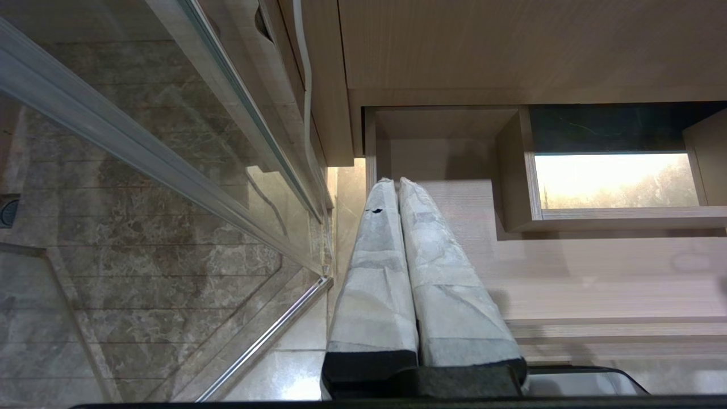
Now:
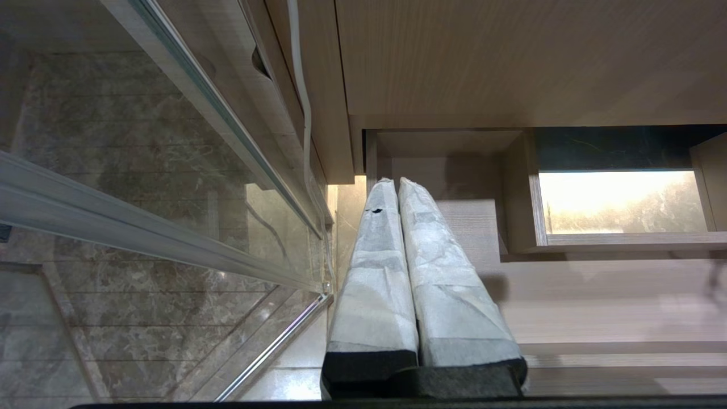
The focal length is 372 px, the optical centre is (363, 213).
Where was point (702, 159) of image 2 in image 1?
[695, 141]
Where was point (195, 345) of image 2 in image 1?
[197, 328]
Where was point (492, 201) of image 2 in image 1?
[489, 181]
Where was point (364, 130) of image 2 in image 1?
[363, 108]
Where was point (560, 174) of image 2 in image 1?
[556, 156]
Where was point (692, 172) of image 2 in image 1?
[685, 155]
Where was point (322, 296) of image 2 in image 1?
[322, 279]
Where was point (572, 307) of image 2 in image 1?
[567, 284]
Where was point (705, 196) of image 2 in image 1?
[698, 178]
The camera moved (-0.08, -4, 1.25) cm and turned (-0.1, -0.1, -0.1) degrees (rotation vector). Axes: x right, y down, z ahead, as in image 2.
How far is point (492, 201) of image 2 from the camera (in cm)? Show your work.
Match in image 1: (489, 181)
Lens distortion: small
Corrected for the turn = (489, 181) rotated by (0.1, 0.1, 0.1) degrees = (490, 181)
Parallax in y = 181 − 201 = -20 px
Pixels from centre = 181 − 213 = -32 px
Depth = (focal length × move down − pixels from centre × move ahead) ÷ parallax = (372 × (-4) − (-32) × 1.25) ÷ (-20) = (-1488 − (-40)) ÷ (-20) = -1448 ÷ (-20) = 72.4 cm
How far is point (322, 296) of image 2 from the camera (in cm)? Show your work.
Match in image 1: (322, 279)
Lens distortion: small
Corrected for the turn = (322, 279) rotated by (0.1, 0.1, 0.1) degrees = (323, 278)
Parallax in y = 278 − 296 = -18 px
Pixels from centre = 278 − 213 = 65 px
Depth = (focal length × move down − pixels from centre × move ahead) ÷ parallax = (372 × (-4) − 65 × 1.25) ÷ (-18) = (-1488 − 81.25) ÷ (-18) = -1569.25 ÷ (-18) = 87.2 cm
